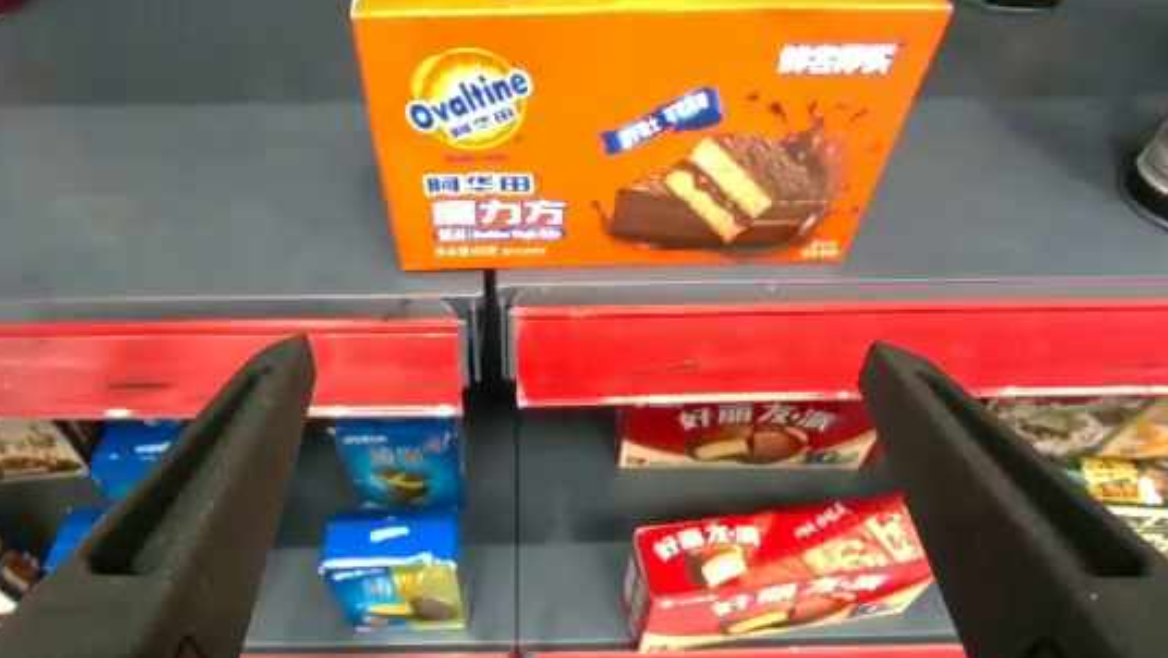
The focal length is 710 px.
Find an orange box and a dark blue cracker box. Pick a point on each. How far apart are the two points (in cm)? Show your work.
Orange box: at (635, 129), depth ≈ 24.3 cm
Dark blue cracker box: at (386, 547), depth ≈ 52.9 cm
Gap in the image plane ≈ 25.5 cm
Depth gap = 52.9 − 24.3 = 28.6 cm
Distance = √(gap in the image plane² + depth gap²) = √(25.5² + 28.6²) = 38.3 cm
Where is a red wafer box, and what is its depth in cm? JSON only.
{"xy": [750, 576], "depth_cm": 53.4}
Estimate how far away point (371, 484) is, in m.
0.631
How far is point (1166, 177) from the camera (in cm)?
29.1
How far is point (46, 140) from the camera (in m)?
0.344
